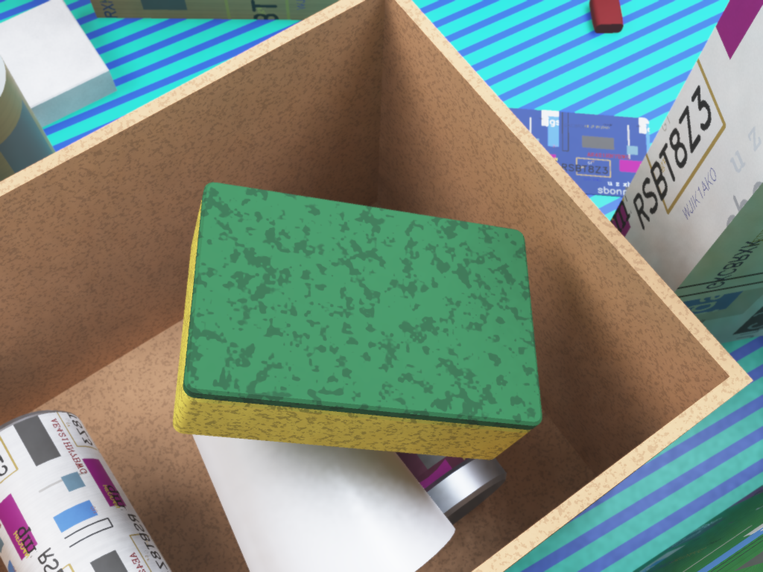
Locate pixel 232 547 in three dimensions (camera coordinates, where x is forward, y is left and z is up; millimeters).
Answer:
(425, 70, -122)

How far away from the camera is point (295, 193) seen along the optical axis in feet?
1.43

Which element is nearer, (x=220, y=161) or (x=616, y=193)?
(x=220, y=161)

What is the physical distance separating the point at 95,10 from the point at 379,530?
1.243ft

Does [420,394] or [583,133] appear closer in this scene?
[420,394]

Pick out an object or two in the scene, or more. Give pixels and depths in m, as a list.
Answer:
- sponge (355, 328): 0.286 m

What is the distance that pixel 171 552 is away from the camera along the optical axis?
423 mm

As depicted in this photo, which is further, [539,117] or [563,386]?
[539,117]

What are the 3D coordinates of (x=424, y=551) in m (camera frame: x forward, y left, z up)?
(0.321, -0.015, -0.094)

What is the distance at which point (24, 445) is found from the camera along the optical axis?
370 millimetres

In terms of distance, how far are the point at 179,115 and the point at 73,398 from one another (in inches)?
7.32

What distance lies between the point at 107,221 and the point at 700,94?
0.758 feet

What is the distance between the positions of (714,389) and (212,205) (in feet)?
0.56

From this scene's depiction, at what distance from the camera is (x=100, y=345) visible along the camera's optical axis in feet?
1.44

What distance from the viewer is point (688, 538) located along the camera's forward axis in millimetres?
411

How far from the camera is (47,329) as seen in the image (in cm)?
39.6

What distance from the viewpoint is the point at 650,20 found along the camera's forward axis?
0.56m

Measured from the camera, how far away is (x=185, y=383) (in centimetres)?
26.2
